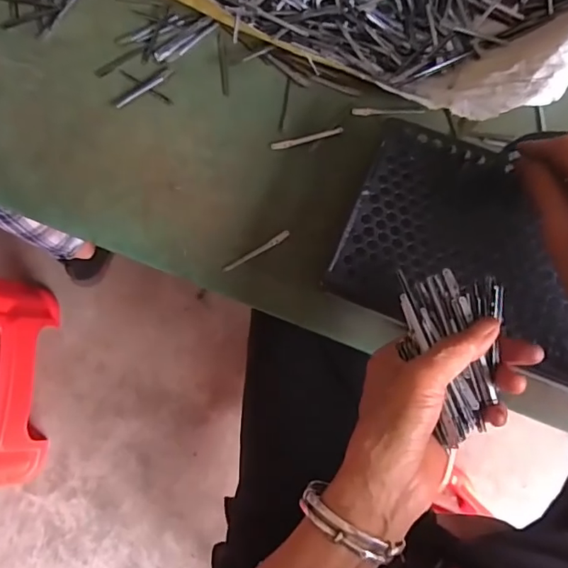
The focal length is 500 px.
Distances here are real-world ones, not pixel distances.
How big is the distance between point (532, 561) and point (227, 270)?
37.4cm

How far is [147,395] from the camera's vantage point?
1024 mm

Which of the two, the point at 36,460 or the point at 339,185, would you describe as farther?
the point at 36,460

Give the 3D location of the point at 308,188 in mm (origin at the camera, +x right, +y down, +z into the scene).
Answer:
(22, -88, 461)

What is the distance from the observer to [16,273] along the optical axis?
1.085 m

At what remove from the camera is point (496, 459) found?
0.956 m

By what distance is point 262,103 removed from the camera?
48.2 cm

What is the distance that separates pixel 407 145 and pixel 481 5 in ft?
0.666

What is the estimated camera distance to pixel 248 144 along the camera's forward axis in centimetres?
47.5

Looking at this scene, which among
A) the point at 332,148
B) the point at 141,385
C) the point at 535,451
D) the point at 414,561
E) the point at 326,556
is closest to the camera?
the point at 326,556

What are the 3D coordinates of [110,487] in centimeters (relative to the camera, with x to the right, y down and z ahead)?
(-34.2, 40.2, 99.4)

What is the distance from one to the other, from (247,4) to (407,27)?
15.5 cm

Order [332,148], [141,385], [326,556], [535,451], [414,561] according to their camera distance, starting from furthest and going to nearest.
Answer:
[141,385] > [535,451] > [332,148] > [414,561] > [326,556]

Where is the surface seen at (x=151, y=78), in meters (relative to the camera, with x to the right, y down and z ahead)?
(-0.130, -0.202, 0.494)

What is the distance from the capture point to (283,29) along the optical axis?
46.0cm

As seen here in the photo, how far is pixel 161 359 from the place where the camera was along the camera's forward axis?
1036 mm

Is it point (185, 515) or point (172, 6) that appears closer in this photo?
point (172, 6)

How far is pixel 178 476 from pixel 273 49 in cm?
81.6

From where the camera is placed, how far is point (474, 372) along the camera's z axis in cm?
31.3

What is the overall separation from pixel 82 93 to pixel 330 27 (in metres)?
0.249

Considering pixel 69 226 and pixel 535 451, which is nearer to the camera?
pixel 69 226

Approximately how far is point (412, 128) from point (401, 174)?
1.58 inches

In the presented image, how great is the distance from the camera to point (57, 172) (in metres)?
0.482
